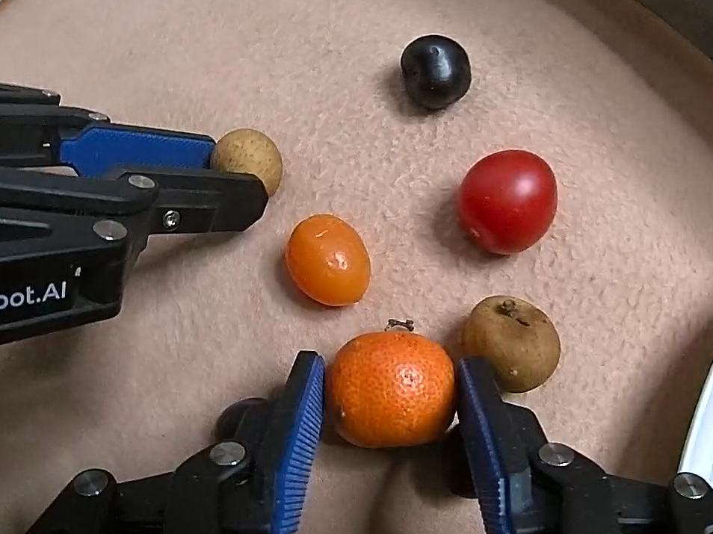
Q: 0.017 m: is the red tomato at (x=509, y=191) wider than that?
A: yep
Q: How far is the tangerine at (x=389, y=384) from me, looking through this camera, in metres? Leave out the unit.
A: 0.110
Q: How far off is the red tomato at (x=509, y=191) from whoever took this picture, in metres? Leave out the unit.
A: 0.131
